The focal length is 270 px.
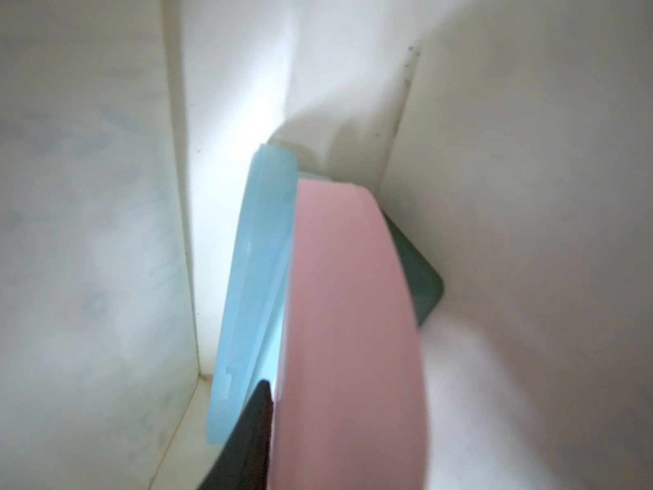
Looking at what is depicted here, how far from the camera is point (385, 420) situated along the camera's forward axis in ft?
0.195

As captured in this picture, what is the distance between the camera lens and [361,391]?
6.2 cm

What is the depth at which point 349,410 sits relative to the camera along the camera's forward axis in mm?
60

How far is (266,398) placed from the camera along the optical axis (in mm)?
84

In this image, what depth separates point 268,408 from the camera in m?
0.082
